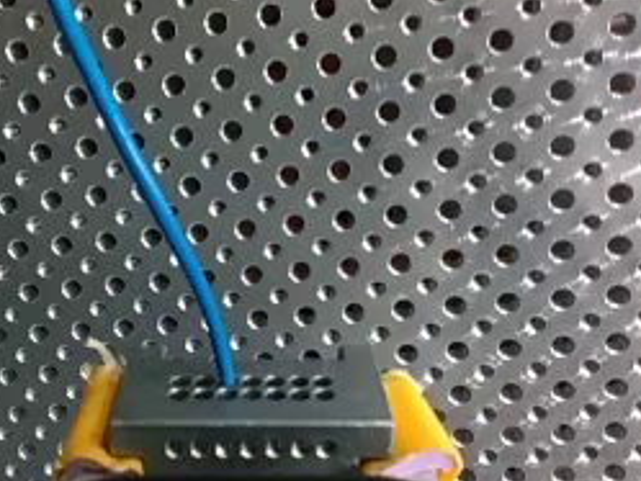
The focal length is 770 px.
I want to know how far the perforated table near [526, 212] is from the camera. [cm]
Roughly 30.5 centimetres.
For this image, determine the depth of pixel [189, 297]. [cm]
Estimated at 32.8 centimetres.
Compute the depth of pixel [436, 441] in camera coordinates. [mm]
Pixel [436, 441] sits about 122 millimetres away.
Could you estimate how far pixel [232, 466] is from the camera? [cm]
It's roughly 11.5 centimetres from the lens.
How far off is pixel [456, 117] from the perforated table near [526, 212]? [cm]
Straight line: 4.5 centimetres.
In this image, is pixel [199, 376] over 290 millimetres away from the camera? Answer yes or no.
no
